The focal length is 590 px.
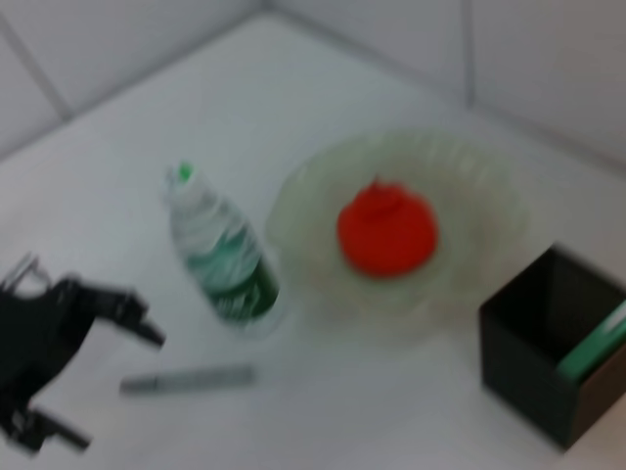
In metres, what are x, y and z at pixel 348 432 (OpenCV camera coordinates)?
(0.021, 0.144, 0.438)

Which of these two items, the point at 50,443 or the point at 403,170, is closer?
the point at 50,443

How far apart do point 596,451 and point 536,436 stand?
1.48 inches

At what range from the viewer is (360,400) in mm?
451

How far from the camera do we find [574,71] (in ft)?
1.65

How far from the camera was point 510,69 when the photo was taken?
0.56 meters

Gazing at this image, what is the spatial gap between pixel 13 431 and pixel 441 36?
0.50 meters

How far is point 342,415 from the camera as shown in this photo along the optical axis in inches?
17.58

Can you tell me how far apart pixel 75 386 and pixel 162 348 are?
0.08 m

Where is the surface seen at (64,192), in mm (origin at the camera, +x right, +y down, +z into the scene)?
(-300, -52, 701)

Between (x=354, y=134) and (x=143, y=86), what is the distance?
33.7 cm

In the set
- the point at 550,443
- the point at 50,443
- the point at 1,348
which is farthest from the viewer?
the point at 50,443

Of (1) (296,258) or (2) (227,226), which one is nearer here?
(2) (227,226)

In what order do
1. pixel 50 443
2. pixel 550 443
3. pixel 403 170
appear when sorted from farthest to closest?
pixel 403 170
pixel 50 443
pixel 550 443

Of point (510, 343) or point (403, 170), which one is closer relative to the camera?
point (510, 343)

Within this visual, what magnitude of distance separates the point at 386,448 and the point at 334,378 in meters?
0.07

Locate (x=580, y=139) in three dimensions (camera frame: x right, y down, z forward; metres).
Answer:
(0.240, -0.089, 0.551)

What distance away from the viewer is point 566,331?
1.348ft

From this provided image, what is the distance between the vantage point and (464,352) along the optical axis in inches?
18.13

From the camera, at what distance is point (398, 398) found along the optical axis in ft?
1.47

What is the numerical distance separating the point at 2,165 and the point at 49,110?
9.4 centimetres

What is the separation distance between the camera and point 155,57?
2.739 ft

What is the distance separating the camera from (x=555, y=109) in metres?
0.55
